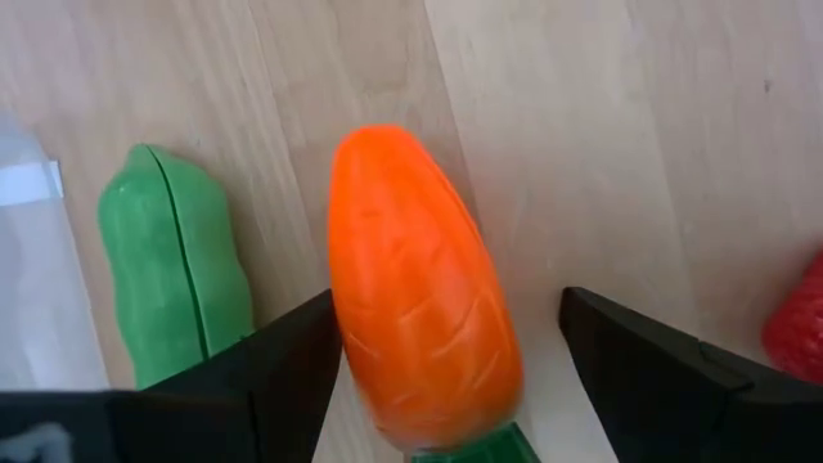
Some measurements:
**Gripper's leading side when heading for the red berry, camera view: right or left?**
Right.

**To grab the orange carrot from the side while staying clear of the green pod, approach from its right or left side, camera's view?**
Right.

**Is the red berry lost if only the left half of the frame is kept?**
Yes.

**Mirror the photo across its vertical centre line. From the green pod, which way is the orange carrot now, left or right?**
Left.

